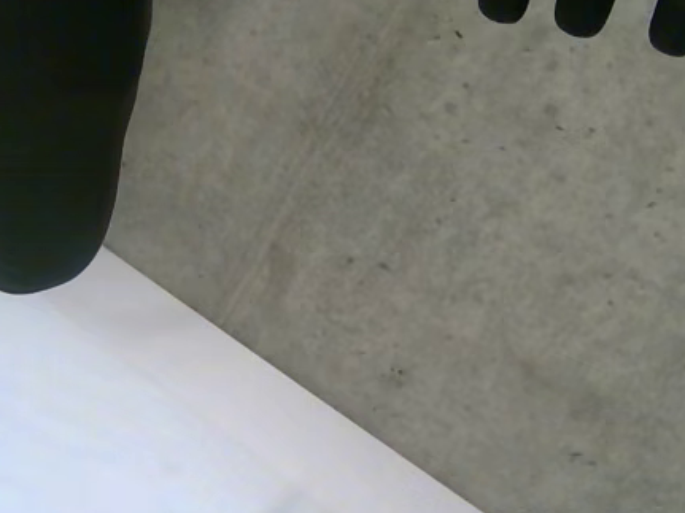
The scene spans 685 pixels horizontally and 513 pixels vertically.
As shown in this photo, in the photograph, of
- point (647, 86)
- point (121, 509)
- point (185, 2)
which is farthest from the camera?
point (185, 2)

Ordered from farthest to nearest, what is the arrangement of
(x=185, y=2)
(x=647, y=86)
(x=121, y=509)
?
1. (x=185, y=2)
2. (x=647, y=86)
3. (x=121, y=509)

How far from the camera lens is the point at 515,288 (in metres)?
0.654

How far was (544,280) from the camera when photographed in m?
0.644

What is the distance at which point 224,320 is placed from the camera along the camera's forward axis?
76.1 centimetres

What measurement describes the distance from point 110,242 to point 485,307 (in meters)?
0.467

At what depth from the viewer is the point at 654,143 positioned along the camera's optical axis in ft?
1.972

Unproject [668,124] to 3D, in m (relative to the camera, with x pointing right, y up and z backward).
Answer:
(0.327, 0.132, -0.596)

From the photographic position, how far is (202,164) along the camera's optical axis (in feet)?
2.484

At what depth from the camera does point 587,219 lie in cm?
62.7

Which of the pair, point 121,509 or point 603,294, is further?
point 603,294

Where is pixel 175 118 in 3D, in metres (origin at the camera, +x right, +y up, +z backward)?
(-0.200, 0.167, -0.765)

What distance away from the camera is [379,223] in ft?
2.281

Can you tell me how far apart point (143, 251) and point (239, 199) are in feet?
0.468

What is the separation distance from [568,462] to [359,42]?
0.507m

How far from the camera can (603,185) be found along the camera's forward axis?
619mm

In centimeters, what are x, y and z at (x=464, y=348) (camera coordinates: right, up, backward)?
(13.3, -9.9, -67.5)

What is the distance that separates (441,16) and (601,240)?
29.4 centimetres

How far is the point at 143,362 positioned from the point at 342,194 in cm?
26.9

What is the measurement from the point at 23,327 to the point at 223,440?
19.9 centimetres

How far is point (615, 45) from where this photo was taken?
0.606 m

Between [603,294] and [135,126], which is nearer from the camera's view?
[603,294]

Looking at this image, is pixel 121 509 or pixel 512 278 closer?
pixel 121 509
